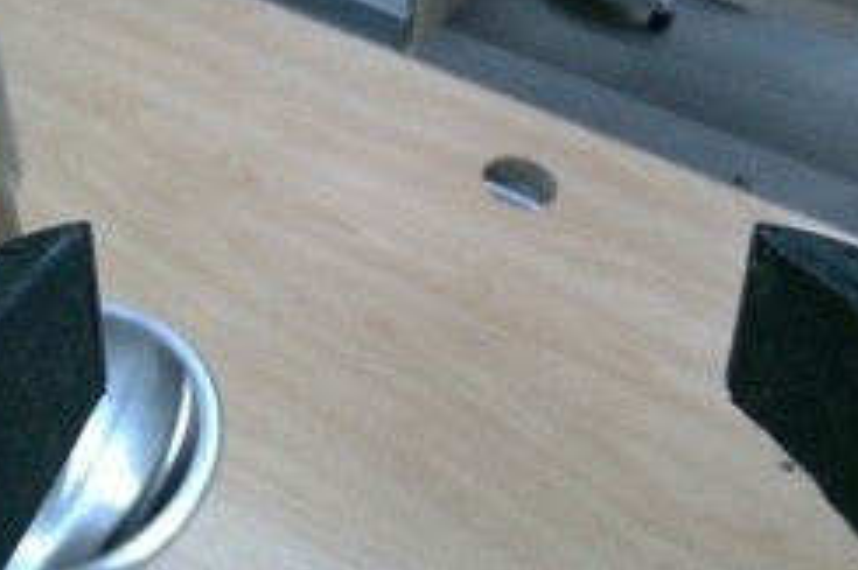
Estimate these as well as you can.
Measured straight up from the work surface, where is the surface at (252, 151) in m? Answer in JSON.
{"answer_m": 0.000}
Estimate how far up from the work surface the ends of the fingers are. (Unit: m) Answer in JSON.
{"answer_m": 0.232}
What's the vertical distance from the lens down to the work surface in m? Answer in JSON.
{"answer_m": 0.315}
